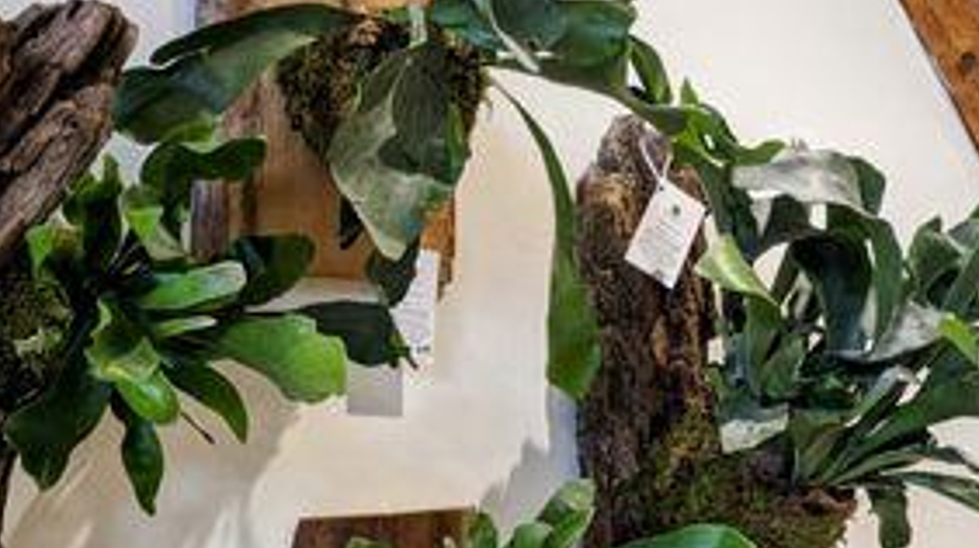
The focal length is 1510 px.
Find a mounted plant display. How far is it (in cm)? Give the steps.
Position in the image: (442, 57)
Edges: (157, 50), (755, 154)
Size in pixels = √((755 − 157)² + (154 − 50)²) = 607 px
True size ≈ 35.6 cm
Distance = focal length × true size / size in pixels = 1510 × 35.6 / 607 = 88.6 cm
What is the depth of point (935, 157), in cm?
150.8
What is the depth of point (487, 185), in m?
1.151
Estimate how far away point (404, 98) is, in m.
0.882
